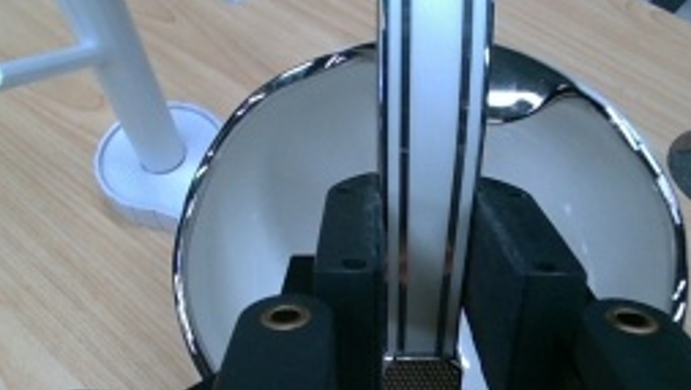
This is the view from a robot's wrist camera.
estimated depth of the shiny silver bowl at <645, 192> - 15 cm
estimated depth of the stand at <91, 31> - 19 cm
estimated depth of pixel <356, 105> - 18 cm
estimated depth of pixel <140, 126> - 24 cm
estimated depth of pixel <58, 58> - 18 cm
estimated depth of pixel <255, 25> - 32 cm
